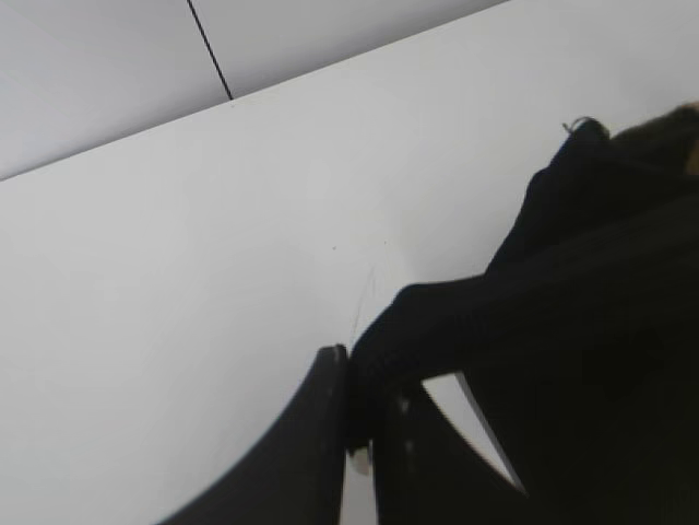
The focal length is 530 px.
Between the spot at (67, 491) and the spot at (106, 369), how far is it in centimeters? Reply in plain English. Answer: My estimate is 7.3 cm.
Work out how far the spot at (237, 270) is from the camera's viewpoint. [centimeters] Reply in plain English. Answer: 38.0 cm or so.
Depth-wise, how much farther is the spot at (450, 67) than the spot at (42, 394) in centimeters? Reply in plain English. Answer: Approximately 12.5 cm.
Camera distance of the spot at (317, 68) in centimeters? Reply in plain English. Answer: The camera is 51.6 cm from the spot at (317, 68).
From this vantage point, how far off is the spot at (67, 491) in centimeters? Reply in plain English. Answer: About 31.1 cm.
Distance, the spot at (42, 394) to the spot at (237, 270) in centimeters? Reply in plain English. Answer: Straight line: 14.5 cm.
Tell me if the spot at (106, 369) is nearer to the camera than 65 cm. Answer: yes
